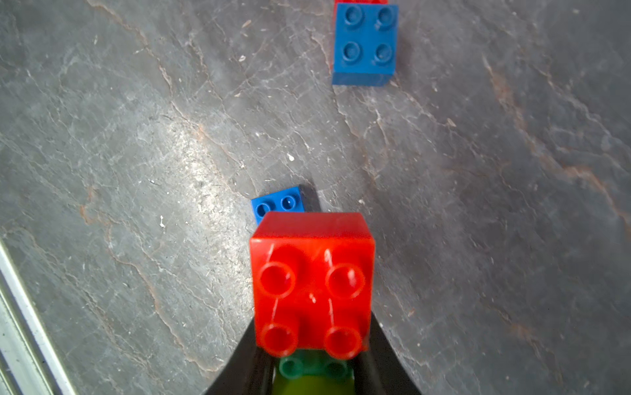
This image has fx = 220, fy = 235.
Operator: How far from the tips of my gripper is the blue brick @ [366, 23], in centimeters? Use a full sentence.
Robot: The separation between the fingertips and the blue brick @ [366, 23] measures 13 cm.
